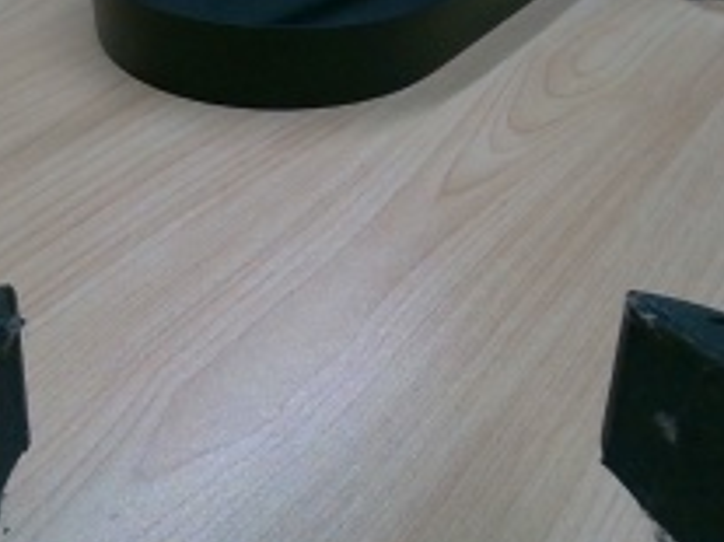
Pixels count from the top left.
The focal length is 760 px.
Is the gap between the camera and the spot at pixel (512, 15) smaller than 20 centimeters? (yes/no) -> no
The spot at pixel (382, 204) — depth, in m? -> 0.232 meters
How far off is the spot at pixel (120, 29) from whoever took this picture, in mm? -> 267 millimeters
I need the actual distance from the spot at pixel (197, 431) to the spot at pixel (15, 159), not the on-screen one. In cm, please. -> 12.4 centimeters
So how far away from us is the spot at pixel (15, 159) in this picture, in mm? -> 232 millimeters
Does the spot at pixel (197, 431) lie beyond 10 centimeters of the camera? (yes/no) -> yes
